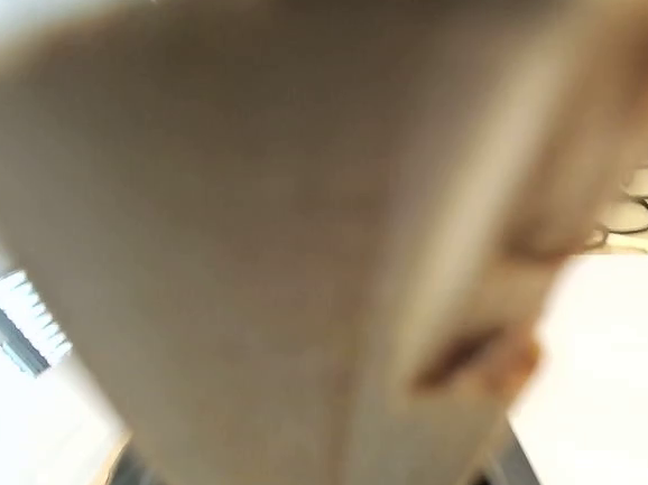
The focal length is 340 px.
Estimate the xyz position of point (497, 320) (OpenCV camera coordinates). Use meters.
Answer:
(0.050, 0.023, 0.098)

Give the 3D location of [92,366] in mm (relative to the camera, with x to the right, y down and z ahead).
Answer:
(-55, 29, 78)

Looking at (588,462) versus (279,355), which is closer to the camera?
(279,355)

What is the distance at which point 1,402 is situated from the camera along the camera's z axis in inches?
14.94

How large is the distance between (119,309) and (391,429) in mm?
72

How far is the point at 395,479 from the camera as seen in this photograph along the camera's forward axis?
58 millimetres

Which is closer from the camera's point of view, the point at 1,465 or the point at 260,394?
the point at 260,394

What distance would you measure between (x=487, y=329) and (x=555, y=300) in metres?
0.265

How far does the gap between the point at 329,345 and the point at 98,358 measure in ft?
0.185

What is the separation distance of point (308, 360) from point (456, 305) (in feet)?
0.159

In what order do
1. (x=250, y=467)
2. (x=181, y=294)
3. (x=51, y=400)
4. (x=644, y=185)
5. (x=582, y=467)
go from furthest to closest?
(x=644, y=185) > (x=51, y=400) > (x=582, y=467) > (x=181, y=294) > (x=250, y=467)

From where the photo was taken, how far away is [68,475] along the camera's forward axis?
0.864 feet

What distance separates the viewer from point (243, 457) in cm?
5.7

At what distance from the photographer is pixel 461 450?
5.7 cm

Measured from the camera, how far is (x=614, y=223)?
0.396m

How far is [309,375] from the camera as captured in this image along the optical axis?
63mm

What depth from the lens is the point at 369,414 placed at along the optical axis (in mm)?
61
